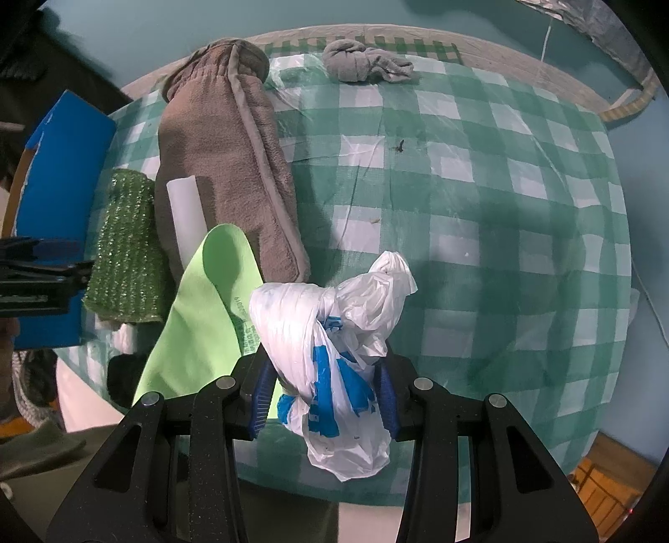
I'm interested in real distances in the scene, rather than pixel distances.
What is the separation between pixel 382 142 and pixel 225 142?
0.107 m

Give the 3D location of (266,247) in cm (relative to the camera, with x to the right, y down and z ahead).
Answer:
(-3.2, -1.3, 14.1)

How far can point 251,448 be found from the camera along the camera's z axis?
157mm

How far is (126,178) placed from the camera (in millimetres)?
138

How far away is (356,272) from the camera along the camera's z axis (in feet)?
0.524

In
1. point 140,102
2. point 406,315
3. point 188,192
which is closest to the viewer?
point 188,192

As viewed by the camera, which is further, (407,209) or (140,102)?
(140,102)

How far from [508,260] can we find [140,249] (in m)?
0.255

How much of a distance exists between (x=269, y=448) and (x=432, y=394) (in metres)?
0.146

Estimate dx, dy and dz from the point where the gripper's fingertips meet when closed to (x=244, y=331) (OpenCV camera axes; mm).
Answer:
(-54, 4, 34)

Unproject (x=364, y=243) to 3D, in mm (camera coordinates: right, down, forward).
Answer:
(26, -17, 161)

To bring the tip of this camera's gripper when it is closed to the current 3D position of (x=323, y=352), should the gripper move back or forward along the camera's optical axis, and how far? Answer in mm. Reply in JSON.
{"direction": "back", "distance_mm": 44}

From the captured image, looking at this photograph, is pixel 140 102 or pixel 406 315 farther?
pixel 140 102

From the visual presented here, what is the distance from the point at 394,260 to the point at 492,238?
0.092m

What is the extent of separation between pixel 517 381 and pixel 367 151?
196 millimetres

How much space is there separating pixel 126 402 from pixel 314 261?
191 mm

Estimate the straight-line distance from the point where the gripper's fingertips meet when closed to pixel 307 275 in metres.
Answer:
0.037

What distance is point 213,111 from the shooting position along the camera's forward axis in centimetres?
13.1

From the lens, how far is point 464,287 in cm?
14.7

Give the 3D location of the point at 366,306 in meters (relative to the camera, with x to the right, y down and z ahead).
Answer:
(0.016, 0.013, 0.094)

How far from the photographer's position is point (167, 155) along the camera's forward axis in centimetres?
13.2

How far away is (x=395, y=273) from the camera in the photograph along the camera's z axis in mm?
103

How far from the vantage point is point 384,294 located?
0.095 meters

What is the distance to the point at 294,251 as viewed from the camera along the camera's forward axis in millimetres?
138

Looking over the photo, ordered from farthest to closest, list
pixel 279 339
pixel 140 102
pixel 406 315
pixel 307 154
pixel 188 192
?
pixel 140 102, pixel 307 154, pixel 406 315, pixel 188 192, pixel 279 339

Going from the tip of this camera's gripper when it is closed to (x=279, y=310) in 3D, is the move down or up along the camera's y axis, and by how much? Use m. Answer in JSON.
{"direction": "up", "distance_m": 0.022}

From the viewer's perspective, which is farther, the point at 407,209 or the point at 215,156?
the point at 407,209
